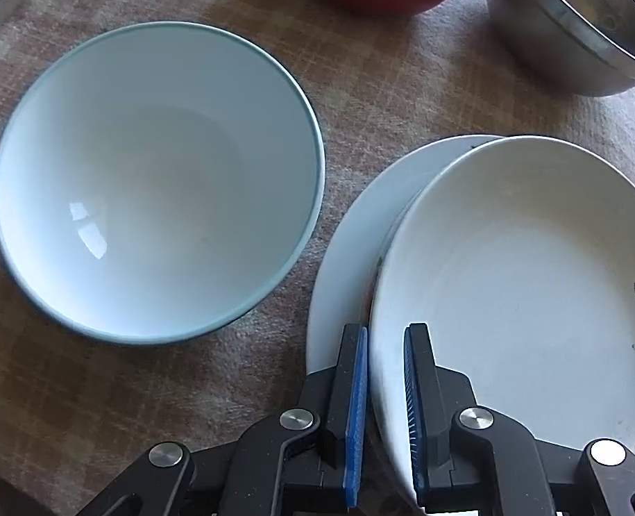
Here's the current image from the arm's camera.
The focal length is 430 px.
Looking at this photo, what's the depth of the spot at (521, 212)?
Approx. 17.2 cm
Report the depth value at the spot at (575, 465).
Approx. 6.4 cm
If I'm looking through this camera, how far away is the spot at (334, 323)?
Approx. 14.4 cm
